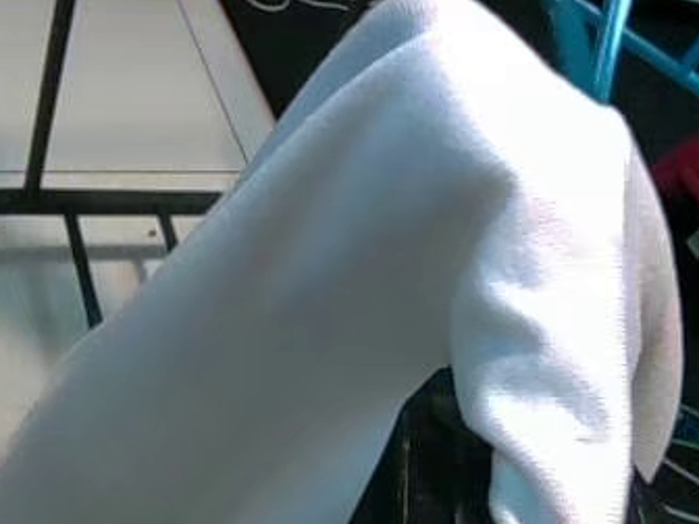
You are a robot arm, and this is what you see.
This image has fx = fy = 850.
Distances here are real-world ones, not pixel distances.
Measured point to point, point (244, 107) and point (598, 254) are 133.4 cm apart.
The segment joining point (514, 470) and point (500, 435) has a length of 0.3 cm.
In this image, the depth of point (11, 277) is roughly 104.4 cm.
Point (600, 468) and point (11, 277) sit about 106.8 cm from each other.
Relative to the camera, point (514, 470) sits at a depth of 6.5 cm.
